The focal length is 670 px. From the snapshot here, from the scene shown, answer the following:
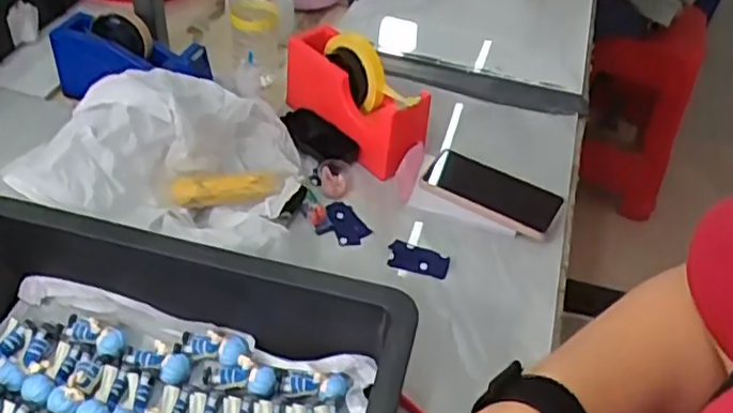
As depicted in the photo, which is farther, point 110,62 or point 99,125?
point 110,62

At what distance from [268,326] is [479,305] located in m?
0.201

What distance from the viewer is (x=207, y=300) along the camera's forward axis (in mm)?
570

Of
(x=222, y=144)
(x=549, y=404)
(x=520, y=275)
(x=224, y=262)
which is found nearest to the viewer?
(x=549, y=404)

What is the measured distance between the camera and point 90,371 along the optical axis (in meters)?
0.572

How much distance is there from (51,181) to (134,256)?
5.50 inches

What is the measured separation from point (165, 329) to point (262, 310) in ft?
0.349

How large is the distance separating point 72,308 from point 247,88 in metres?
0.332

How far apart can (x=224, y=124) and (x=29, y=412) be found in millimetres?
339

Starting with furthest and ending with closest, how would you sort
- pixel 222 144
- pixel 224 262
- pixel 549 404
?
1. pixel 222 144
2. pixel 224 262
3. pixel 549 404

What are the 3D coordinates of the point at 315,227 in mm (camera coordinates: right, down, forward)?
(-53, 22, 703)

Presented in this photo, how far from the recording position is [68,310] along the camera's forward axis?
623 millimetres

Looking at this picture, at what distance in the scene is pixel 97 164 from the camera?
65.3 cm

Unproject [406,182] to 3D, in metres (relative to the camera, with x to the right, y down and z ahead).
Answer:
(0.043, -0.026, 0.717)

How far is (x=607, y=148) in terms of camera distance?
114.8 cm

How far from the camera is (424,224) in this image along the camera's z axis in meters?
0.699

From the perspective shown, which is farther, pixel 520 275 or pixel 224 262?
pixel 520 275

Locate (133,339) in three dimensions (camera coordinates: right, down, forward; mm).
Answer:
(-219, 125, 629)

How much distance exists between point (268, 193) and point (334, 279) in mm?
199

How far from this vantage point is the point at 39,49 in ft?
2.954

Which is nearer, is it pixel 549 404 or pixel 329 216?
pixel 549 404

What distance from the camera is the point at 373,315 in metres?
0.549

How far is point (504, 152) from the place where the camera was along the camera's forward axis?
82.3 cm
